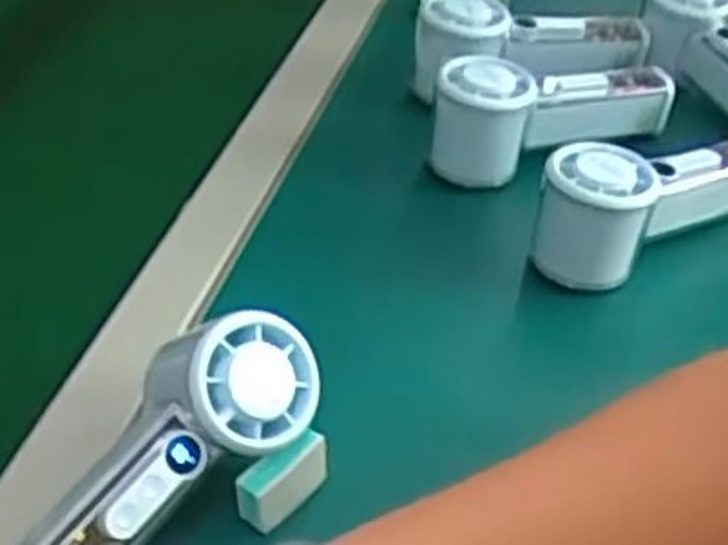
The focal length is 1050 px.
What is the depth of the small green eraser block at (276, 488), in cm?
43.1
